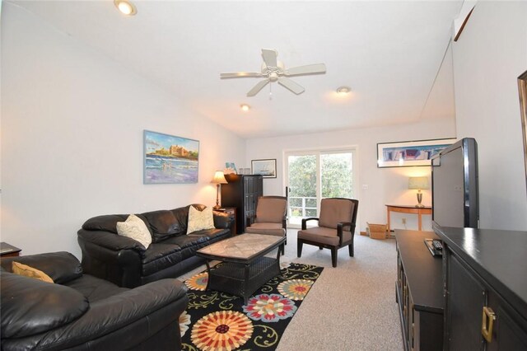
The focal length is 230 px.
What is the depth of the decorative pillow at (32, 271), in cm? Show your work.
Edges: (11, 268), (52, 279)
Actual size ≈ 28.2 cm
Apparent size = √((52 − 11)² + (279 − 268)²) = 42 px
Distance from the camera = focal length × actual size ÷ apparent size = 230 × 28.2 ÷ 42 = 154.4 cm
